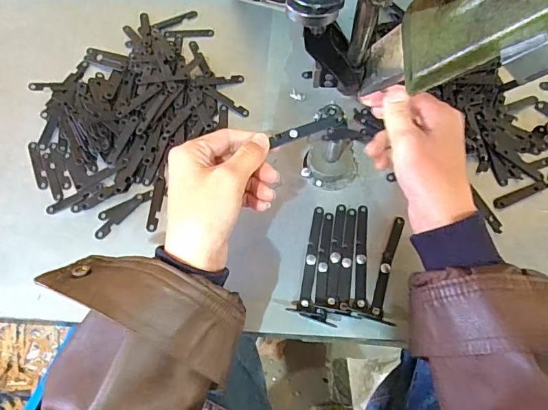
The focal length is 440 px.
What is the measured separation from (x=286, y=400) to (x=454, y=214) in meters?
0.932

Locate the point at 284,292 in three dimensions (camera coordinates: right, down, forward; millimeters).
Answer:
(9, 71, 353)

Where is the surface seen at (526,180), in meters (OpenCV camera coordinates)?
(0.226, -0.022, 0.391)

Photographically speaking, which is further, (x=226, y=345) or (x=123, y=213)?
(x=123, y=213)

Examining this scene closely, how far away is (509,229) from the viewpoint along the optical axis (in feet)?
1.227

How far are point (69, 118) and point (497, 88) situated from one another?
409mm

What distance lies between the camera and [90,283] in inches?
9.93

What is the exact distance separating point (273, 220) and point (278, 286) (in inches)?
2.26

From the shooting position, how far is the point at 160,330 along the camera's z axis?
247mm

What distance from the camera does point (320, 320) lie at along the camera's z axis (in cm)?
34.2

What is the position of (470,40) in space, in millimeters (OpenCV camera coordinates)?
(94, -79, 208)

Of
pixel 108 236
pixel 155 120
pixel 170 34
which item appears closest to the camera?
pixel 108 236

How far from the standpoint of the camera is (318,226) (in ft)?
1.231

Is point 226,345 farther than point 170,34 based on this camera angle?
No

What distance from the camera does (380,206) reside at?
38.1cm

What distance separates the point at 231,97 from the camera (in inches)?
16.88

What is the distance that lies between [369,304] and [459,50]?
0.205 meters

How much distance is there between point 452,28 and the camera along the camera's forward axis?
22.0cm

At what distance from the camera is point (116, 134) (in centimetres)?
40.4

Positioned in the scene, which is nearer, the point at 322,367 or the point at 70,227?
the point at 70,227

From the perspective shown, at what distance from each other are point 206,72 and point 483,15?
29.0cm

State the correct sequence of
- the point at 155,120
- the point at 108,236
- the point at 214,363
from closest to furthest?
the point at 214,363, the point at 108,236, the point at 155,120

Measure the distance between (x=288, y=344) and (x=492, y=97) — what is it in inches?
33.25
